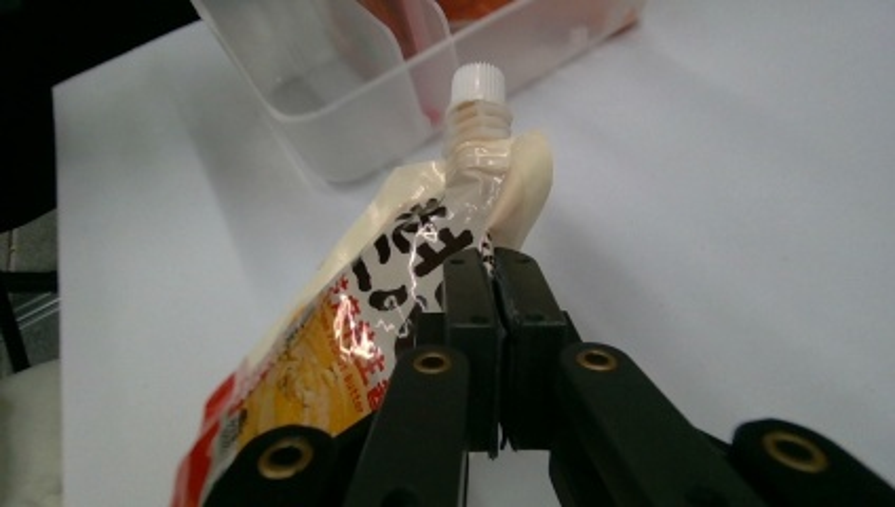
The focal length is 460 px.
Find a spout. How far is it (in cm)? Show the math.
Location: (478, 89)
Endpoints: (448, 110), (507, 110)
Size in pixels = 507 − 448 = 59 px
Physical size ≈ 2.0 cm
Depth = focal length × physical size / size in pixels = 460 × 2.0 / 59 = 15.6 cm
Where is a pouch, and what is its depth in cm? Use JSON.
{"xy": [349, 317], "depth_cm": 12.8}
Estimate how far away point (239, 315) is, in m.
0.20
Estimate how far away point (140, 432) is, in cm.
17.7
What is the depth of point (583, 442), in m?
0.06
